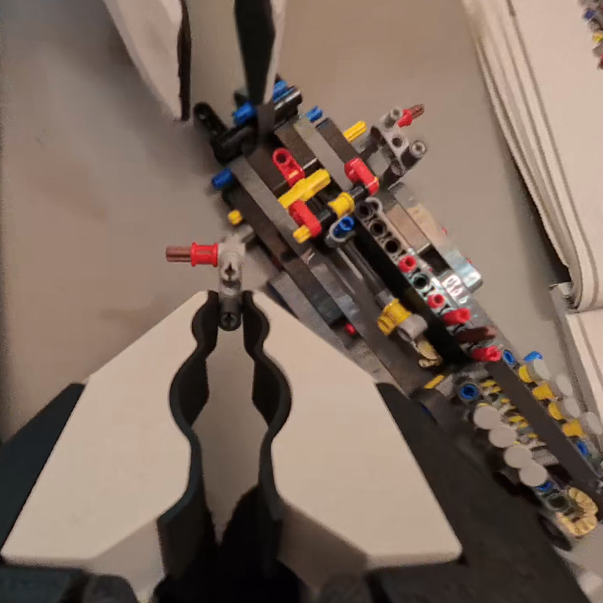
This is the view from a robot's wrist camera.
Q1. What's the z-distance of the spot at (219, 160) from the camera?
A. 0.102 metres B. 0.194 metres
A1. B. 0.194 metres

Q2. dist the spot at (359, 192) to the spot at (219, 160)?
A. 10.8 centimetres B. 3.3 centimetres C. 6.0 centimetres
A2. C. 6.0 centimetres

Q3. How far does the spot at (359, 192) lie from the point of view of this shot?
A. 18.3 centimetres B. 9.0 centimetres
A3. A. 18.3 centimetres

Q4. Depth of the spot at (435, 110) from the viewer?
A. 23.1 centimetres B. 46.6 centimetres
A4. A. 23.1 centimetres

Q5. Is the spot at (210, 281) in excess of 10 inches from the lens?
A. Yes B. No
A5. B. No

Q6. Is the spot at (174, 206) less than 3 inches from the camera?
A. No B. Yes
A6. A. No

